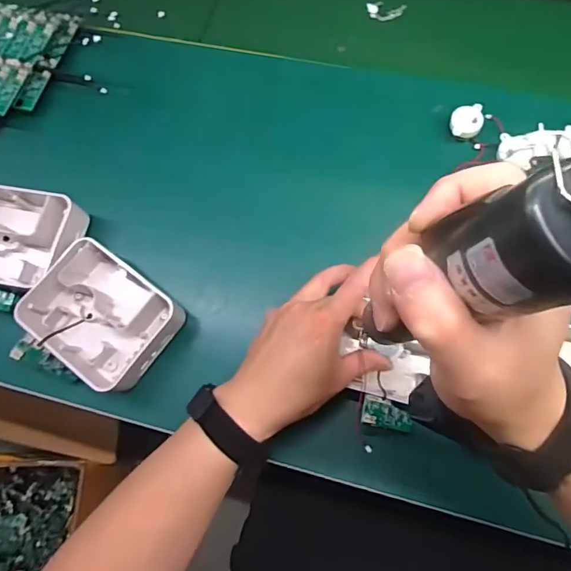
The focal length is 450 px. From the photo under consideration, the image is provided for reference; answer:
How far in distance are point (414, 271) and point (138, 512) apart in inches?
10.77

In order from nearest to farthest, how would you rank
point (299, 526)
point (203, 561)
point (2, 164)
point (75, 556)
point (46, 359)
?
point (75, 556), point (46, 359), point (299, 526), point (2, 164), point (203, 561)

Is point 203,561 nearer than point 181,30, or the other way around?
point 181,30

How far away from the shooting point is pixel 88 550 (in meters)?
0.34

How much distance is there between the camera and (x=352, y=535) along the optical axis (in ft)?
1.60

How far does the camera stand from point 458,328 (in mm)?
152

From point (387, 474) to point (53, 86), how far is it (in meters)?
0.57

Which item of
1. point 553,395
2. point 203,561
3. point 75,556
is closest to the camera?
point 553,395

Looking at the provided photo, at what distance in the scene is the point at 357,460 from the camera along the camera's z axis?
41.5cm

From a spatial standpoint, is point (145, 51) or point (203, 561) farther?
point (203, 561)

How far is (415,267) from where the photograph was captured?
0.517 feet

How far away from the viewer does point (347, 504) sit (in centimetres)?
50.2

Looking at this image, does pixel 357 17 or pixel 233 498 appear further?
pixel 233 498

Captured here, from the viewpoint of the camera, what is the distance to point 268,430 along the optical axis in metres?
0.34

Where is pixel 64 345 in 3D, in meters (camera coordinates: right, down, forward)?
(-0.200, 0.052, 0.442)

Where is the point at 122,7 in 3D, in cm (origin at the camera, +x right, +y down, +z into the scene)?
(-19.0, -33.0, 52.5)

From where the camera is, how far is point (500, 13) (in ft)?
1.74

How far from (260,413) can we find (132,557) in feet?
0.40

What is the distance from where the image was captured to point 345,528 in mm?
492

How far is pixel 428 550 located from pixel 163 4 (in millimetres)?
676

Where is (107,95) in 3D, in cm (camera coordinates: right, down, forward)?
(-21.4, -23.5, 55.5)

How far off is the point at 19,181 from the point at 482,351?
0.62 m

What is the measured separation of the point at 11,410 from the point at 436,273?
109.1 centimetres
